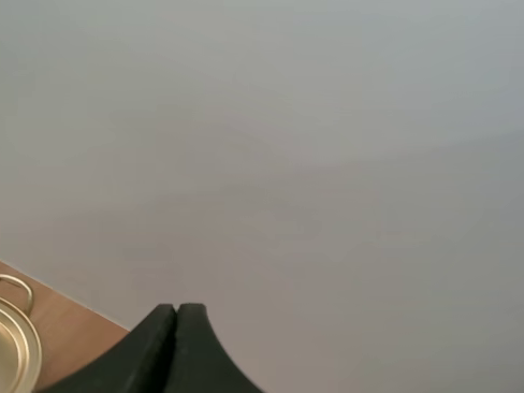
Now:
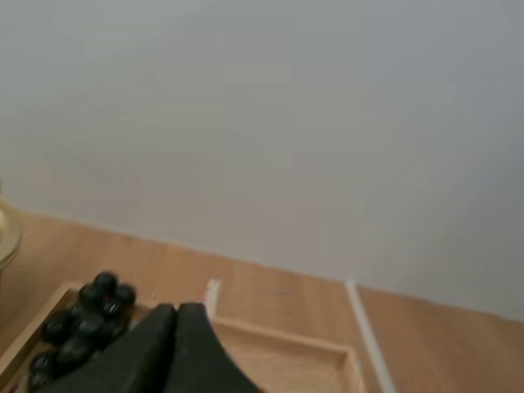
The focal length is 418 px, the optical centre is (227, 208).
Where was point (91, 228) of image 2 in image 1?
[111, 318]
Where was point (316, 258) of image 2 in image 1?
out of view
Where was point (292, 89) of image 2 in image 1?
[317, 263]
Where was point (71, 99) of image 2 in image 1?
[116, 214]
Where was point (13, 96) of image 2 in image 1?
[67, 197]
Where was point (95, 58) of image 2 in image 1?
[144, 189]
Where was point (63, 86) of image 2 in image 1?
[112, 202]
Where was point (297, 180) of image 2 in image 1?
[304, 336]
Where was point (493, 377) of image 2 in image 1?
out of view
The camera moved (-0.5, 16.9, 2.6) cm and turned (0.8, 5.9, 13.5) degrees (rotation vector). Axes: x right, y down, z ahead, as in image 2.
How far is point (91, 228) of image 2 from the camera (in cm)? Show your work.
In image 1: (111, 318)
Lens distortion: small
Without the rotation = (111, 318) rotated by (-0.8, -5.9, -13.5) degrees = (94, 358)
Disparity in y = 358 - 228 = 130 px
Pixels from centre = 358 - 208 = 150 px
Depth = (focal length * move down - pixels from centre * move ahead) / disparity = (418 * 16.9 - 150 * 2.6) / 130 = (7064.2 - 390) / 130 = 6674.2 / 130 = 51.3 cm
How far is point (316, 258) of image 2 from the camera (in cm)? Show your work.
In image 1: out of view, so can't triangulate
Depth: about 50.3 cm
